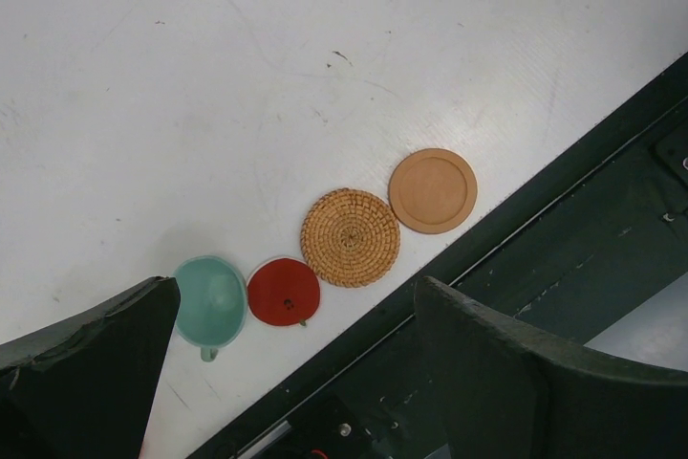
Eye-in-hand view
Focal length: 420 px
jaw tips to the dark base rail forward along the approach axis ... 18.2 centimetres
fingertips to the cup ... 34.8 centimetres
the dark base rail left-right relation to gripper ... Right
